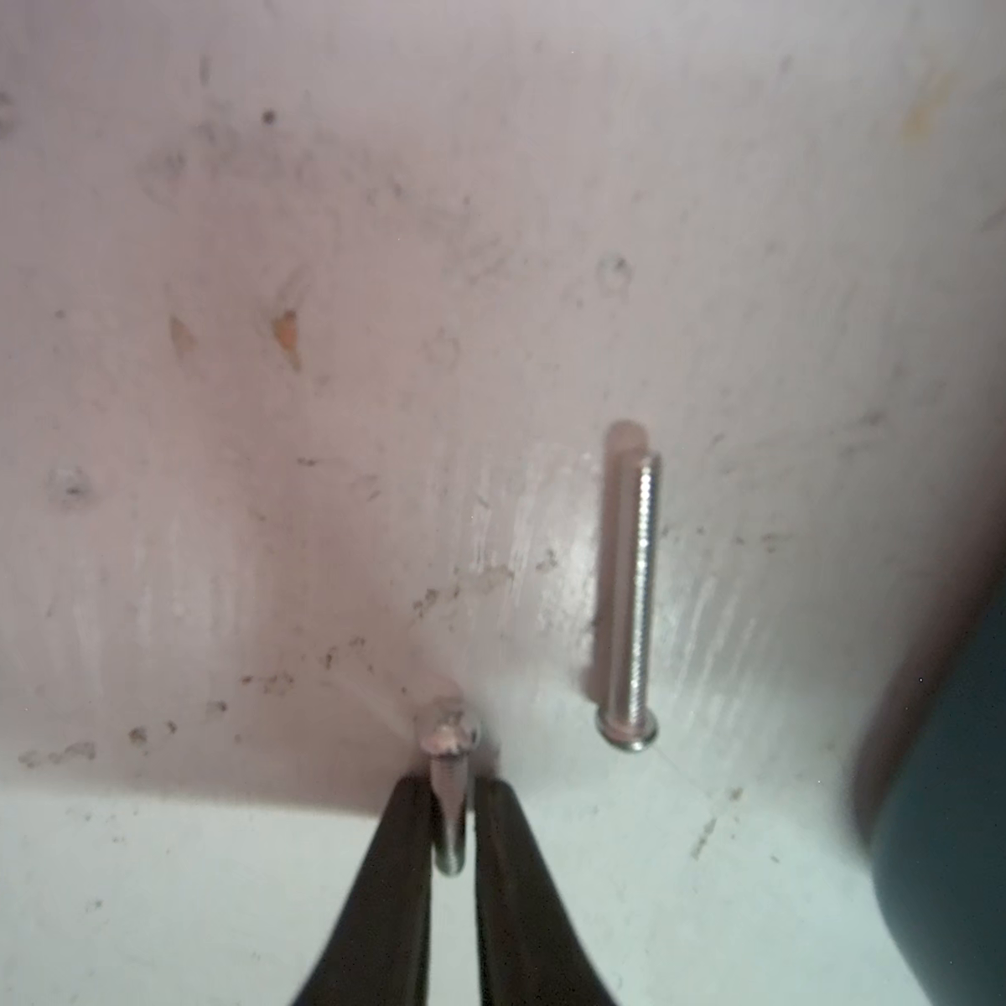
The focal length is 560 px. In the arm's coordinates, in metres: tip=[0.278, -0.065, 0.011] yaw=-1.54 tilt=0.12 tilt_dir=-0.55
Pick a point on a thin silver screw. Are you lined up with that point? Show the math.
Thin silver screw: pixel (628, 724)
Where the gripper would land: (448, 813)
Error right in the image ≈ 0.029 m
Error up in the image ≈ 0.015 m
Image right, in the arm's axes = (cos(yaw), sin(yaw)) = (cos(-1.54), sin(-1.54)) = (0.031, -1.000)
Image up, in the arm's axes = (-sin(yaw), cos(yaw)) = (1.000, 0.031)
Move = error right · image right + error up · image up = 0.029 · (0.031, -1.000) + 0.015 · (1.000, 0.031) = (0.016, -0.029) m
New position = tip + move = (0.278, -0.065) + (0.016, -0.029) = (0.294, -0.094) m
Distance to move = √(0.016² + (-0.029)²) = 0.033 m
Lined up (within 0.02 m)? 0.033 ≥ 0.02, so no
